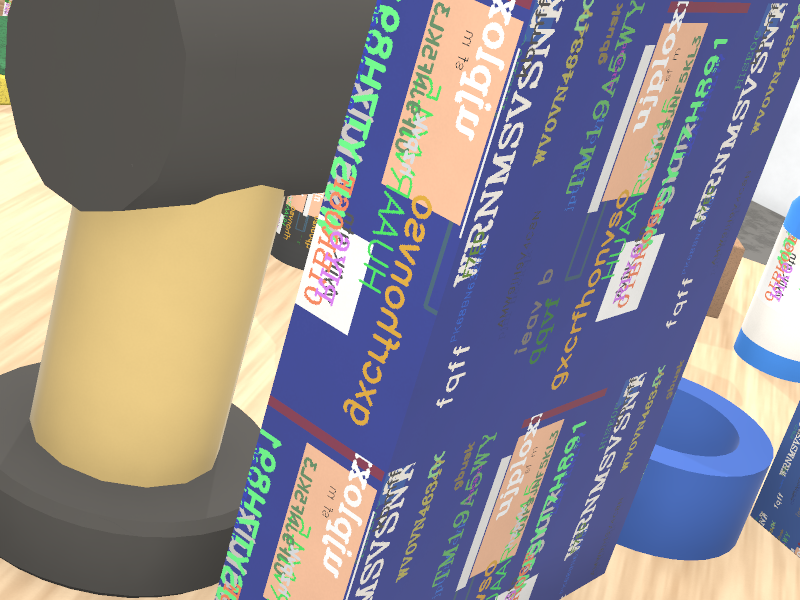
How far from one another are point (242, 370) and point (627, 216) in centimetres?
29.7

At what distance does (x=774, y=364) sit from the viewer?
0.947 meters

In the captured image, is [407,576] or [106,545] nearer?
[407,576]

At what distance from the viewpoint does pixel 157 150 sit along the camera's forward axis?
0.478 m

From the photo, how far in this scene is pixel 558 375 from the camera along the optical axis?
0.528m

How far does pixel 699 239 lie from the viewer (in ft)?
1.879

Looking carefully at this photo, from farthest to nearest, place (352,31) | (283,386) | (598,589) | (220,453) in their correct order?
(598,589)
(220,453)
(352,31)
(283,386)

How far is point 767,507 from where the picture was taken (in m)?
0.751

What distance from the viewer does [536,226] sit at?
1.519ft

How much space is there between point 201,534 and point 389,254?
164mm

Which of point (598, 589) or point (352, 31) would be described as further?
point (598, 589)

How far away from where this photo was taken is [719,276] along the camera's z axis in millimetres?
608

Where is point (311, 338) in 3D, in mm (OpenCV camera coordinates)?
(-29, 12, 472)

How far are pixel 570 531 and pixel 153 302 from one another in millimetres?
203

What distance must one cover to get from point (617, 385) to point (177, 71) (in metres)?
0.219

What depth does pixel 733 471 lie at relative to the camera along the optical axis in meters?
0.691

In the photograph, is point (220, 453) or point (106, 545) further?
point (220, 453)

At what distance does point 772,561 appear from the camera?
2.373 feet

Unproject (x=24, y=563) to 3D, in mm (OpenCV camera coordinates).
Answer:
(-141, 99, 548)

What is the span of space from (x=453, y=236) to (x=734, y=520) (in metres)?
0.334

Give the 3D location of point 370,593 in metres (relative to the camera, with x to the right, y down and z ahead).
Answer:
(-0.010, 0.099, 0.491)

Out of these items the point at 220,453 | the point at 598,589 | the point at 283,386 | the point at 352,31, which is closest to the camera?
the point at 283,386

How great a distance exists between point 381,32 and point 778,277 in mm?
563
